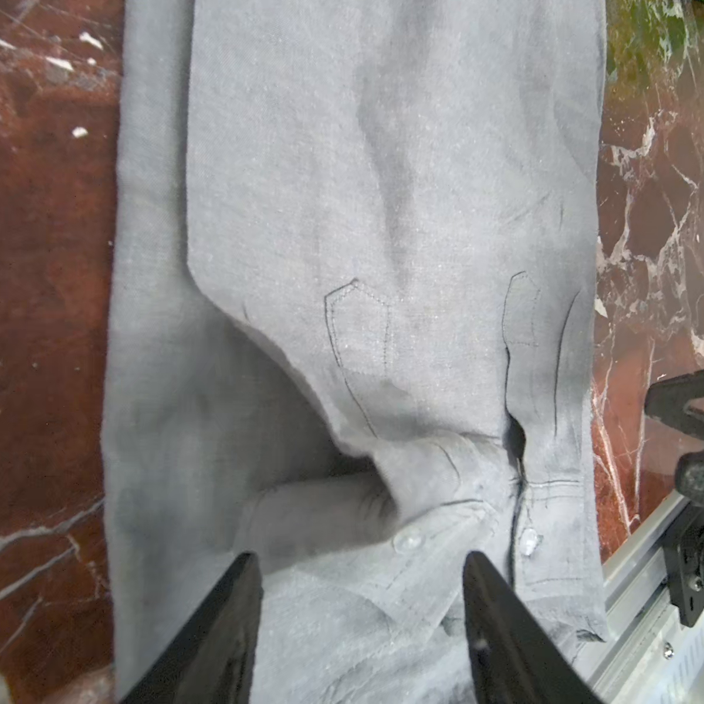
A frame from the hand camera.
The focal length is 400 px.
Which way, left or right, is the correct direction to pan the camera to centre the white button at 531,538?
Right.
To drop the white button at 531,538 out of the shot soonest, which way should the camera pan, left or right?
Left.
